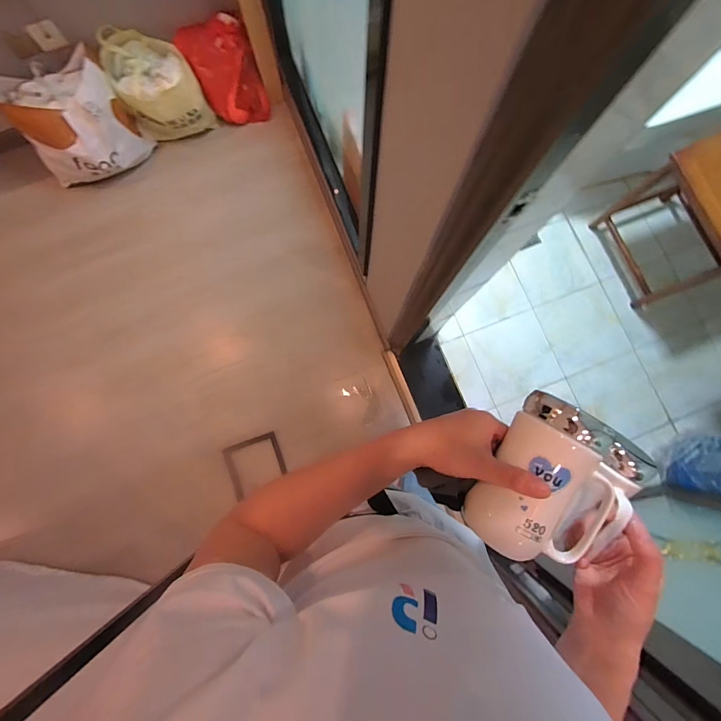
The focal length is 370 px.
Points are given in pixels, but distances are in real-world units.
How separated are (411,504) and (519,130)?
435mm

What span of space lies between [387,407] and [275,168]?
1.196 meters

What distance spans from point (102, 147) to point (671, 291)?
2219 millimetres

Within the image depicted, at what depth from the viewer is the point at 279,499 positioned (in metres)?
0.358

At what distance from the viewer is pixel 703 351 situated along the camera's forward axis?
59.48 inches

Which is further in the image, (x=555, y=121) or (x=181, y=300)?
(x=181, y=300)

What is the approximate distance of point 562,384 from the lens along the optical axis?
147.6 centimetres

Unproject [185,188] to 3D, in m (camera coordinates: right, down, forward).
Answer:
(-0.804, -0.790, 1.707)

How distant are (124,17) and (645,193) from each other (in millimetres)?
1923

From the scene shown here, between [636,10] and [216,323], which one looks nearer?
[636,10]

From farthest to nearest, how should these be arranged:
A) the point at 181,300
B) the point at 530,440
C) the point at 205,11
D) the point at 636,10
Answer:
1. the point at 181,300
2. the point at 205,11
3. the point at 530,440
4. the point at 636,10

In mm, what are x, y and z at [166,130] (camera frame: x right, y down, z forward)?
(-769, -913, 1468)

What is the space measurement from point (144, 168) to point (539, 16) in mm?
1781

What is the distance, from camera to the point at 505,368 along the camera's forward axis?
59.27 inches

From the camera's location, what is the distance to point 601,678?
32.3 centimetres

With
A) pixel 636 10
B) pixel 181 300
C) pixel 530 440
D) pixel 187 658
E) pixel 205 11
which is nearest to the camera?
pixel 187 658

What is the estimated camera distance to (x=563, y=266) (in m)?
1.576

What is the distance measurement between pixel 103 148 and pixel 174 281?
0.682m

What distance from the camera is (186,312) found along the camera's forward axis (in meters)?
2.009

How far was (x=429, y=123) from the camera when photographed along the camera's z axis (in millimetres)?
949

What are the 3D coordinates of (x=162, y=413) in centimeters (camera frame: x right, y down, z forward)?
(-105.3, 28.1, 197.3)

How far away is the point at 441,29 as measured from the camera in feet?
2.580

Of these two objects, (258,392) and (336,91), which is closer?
(336,91)
